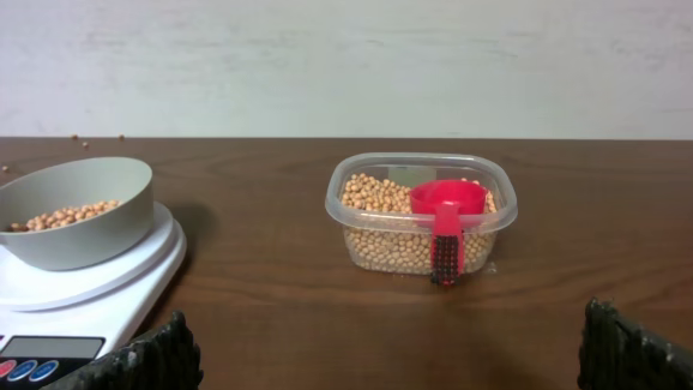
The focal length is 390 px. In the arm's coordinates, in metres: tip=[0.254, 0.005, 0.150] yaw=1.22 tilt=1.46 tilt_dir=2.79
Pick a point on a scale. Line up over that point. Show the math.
Scale: at (73, 311)
Going straight down, the gripper lands: below the picture
Offset right in the picture ~ -0.228 m
Offset up in the picture ~ 0.141 m
Picture right, in the arm's axes = (cos(yaw), sin(yaw)) = (cos(1.22), sin(1.22)) = (0.344, 0.939)
Picture up, in the arm's axes = (-sin(yaw), cos(yaw)) = (-0.939, 0.344)
Move = offset right * picture right + offset up * picture up = -0.228 * (0.344, 0.939) + 0.141 * (-0.939, 0.344) = (-0.211, -0.166) m
Target = tip + move = (0.254, 0.005) + (-0.211, -0.166) = (0.043, -0.161) m
Distance to move = sqrt((-0.211)**2 + (-0.166)**2) = 0.268 m
Lined up before moving (within 0.02 m)? 0.268 >= 0.02, so no
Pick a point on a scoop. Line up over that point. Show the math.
Scoop: at (449, 199)
Going straight down, the gripper lands: below the picture
Offset right in the picture ~ 0.059 m
Offset up in the picture ~ 0.240 m
Picture right, in the arm's axes = (cos(yaw), sin(yaw)) = (cos(1.22), sin(1.22)) = (0.344, 0.939)
Picture up, in the arm's axes = (-sin(yaw), cos(yaw)) = (-0.939, 0.344)
Move = offset right * picture right + offset up * picture up = 0.059 * (0.344, 0.939) + 0.240 * (-0.939, 0.344) = (-0.205, 0.138) m
Target = tip + move = (0.254, 0.005) + (-0.205, 0.138) = (0.049, 0.143) m
Distance to move = sqrt((-0.205)**2 + 0.138**2) = 0.247 m
Lined up before moving (within 0.02 m)? 0.247 >= 0.02, so no
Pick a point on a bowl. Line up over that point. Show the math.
Bowl: at (76, 245)
Going straight down, the gripper lands: below the picture
Offset right in the picture ~ -0.220 m
Offset up in the picture ~ 0.159 m
Picture right, in the arm's axes = (cos(yaw), sin(yaw)) = (cos(1.22), sin(1.22)) = (0.344, 0.939)
Picture up, in the arm's axes = (-sin(yaw), cos(yaw)) = (-0.939, 0.344)
Move = offset right * picture right + offset up * picture up = -0.220 * (0.344, 0.939) + 0.159 * (-0.939, 0.344) = (-0.225, -0.152) m
Target = tip + move = (0.254, 0.005) + (-0.225, -0.152) = (0.029, -0.147) m
Distance to move = sqrt((-0.225)**2 + (-0.152)**2) = 0.272 m
Lined up before moving (within 0.02 m)? 0.272 >= 0.02, so no
